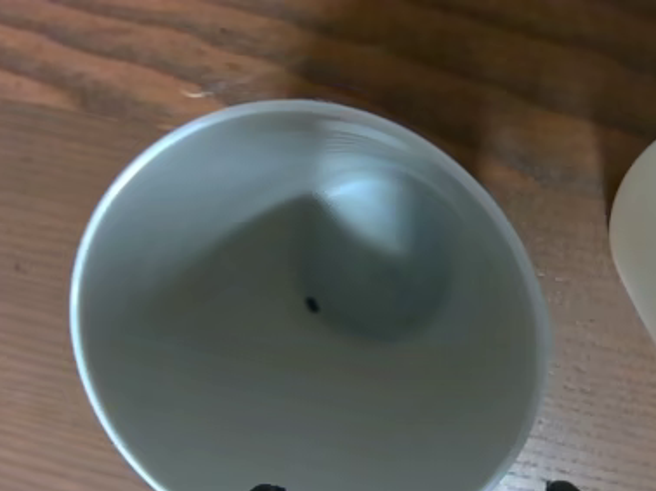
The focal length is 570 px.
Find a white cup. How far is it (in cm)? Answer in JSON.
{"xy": [313, 321], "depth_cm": 16.6}
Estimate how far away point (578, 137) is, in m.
0.156
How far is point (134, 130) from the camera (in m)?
0.166
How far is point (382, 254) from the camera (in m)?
0.166
